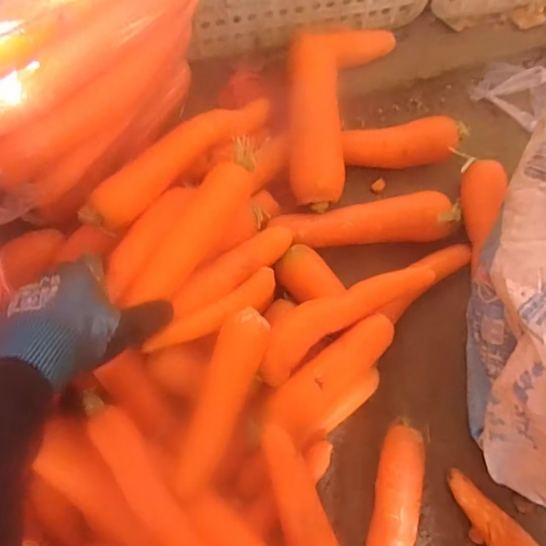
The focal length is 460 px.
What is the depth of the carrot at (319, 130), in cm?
53.3
